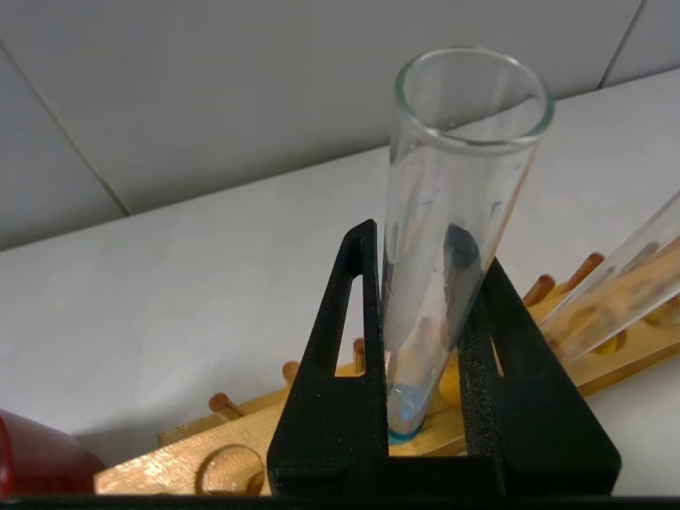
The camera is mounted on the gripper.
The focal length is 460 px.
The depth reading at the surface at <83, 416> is 0.255 m.
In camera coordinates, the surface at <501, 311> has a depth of 0.096 m.
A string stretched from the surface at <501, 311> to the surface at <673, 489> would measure 0.212 m.
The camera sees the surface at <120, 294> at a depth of 0.293 m.
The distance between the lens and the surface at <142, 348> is 0.274 m.
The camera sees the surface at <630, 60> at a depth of 0.381 m.
